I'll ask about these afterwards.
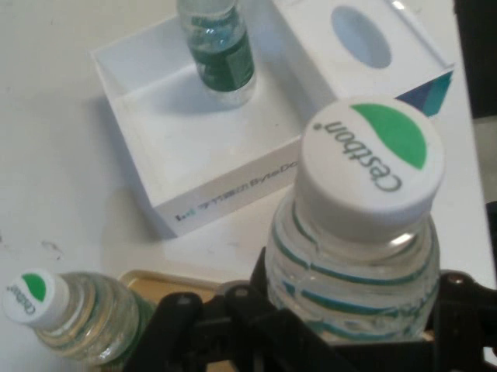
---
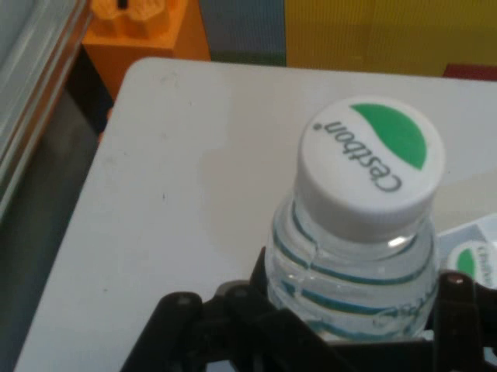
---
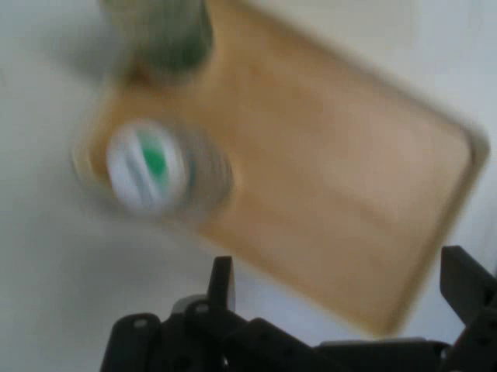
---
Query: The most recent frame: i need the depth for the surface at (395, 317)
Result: In camera coordinates, the surface at (395, 317) has a depth of 40.1 cm.
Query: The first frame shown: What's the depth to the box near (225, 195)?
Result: The box near (225, 195) is at a depth of 43.3 cm.
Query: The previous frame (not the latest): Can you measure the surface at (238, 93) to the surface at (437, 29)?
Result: The distance from the surface at (238, 93) to the surface at (437, 29) is 41.8 cm.
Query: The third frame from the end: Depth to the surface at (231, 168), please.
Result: The surface at (231, 168) appears at a camera distance of 40.4 cm.
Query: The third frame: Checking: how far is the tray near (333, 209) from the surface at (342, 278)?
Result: distance from the tray near (333, 209) to the surface at (342, 278) is roughly 5.9 cm
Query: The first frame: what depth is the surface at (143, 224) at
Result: The range from the camera to the surface at (143, 224) is 47.7 cm.
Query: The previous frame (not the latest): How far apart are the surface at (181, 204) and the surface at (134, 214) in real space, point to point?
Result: The estimated distance from the surface at (134, 214) to the surface at (181, 204) is 4.9 cm.
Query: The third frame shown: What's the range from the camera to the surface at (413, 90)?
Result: The distance from the camera to the surface at (413, 90) is 39.7 cm.
